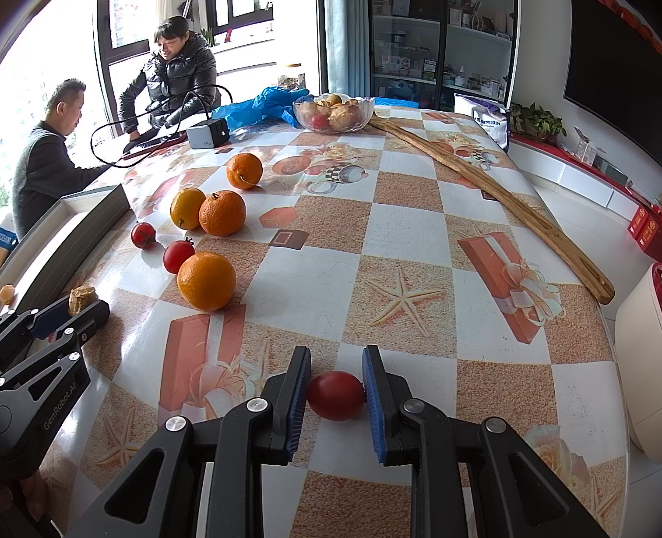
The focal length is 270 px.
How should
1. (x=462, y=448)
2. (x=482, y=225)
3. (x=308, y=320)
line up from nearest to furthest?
(x=462, y=448) < (x=308, y=320) < (x=482, y=225)

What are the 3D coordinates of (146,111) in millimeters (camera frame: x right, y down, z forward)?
(-1080, -939, 1110)

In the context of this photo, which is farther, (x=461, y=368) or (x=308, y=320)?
(x=308, y=320)

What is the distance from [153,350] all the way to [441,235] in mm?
211

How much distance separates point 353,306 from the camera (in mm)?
149

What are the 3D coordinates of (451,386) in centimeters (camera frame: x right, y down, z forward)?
(5.8, 5.6, 11.2)

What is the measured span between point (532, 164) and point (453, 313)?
189.8cm

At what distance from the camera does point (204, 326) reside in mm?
143

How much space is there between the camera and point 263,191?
24.5cm

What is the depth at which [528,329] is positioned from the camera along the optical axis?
0.129m

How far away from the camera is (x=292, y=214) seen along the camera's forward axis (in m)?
0.213

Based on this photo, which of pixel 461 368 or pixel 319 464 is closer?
pixel 319 464

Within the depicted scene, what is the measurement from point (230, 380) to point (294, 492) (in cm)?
6.2

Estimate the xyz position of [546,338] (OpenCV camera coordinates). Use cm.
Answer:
(13.1, 4.0, 12.2)

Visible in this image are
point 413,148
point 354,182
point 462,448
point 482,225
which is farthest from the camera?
point 413,148

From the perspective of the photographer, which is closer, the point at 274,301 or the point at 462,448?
the point at 462,448

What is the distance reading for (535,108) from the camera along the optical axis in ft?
4.040

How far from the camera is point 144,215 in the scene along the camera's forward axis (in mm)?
237

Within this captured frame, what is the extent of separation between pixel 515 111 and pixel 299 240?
2.019 meters

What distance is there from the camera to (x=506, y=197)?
0.213m

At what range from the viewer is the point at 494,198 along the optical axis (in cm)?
22.9

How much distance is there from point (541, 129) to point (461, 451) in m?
2.093

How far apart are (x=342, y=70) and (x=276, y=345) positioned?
1.537 meters
